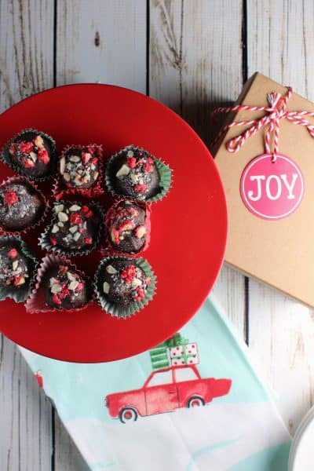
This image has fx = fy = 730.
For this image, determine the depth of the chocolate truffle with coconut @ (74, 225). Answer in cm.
49.7 cm or so.
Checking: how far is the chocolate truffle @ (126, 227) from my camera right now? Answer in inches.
It's about 19.3 in away.
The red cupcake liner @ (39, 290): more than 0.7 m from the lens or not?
No.
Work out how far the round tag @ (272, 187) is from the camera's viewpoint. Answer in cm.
Looks like 55.4 cm.
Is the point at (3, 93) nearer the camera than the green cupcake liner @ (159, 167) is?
No.
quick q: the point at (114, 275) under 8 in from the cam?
No.
